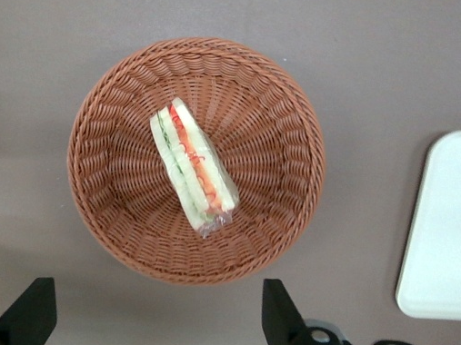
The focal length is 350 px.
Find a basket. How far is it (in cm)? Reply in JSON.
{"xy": [114, 221], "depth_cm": 44.6}
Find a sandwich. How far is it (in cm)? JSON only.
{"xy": [195, 172], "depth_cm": 35.5}
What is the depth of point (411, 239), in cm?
46.8
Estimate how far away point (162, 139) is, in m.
0.390
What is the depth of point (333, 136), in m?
0.442
